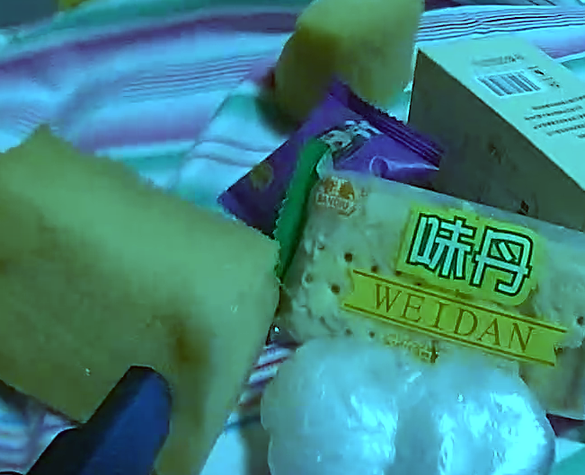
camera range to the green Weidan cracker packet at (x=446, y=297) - 0.131 metres.
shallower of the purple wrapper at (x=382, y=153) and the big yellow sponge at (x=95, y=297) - The big yellow sponge.
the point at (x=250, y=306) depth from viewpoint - 0.122 metres.
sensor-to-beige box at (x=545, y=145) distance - 0.145 metres.
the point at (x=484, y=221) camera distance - 0.133 metres.
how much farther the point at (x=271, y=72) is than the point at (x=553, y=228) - 0.104 metres.
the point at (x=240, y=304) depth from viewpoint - 0.116 metres.
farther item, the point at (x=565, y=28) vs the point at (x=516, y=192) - The point at (x=565, y=28).
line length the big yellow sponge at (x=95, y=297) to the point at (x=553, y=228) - 0.111 metres.
